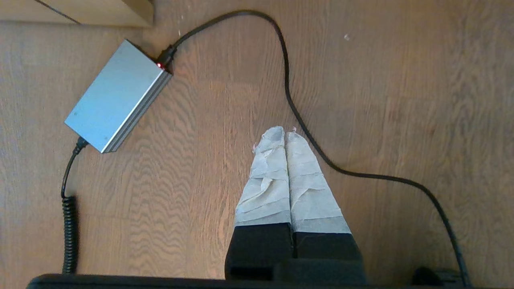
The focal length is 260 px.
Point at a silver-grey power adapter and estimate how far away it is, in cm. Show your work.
Position in the image: (117, 96)
Edge pixels: (86, 140), (148, 57)
Apparent size = √((148 - 86)² + (140 - 57)²) = 104 px
Actual size ≈ 21.8 cm
Distance from the camera = focal length × actual size / apparent size = 260 × 21.8 / 104 = 54.5 cm
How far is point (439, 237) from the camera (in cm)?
57.5
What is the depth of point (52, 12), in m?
0.48
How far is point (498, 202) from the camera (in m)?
0.57
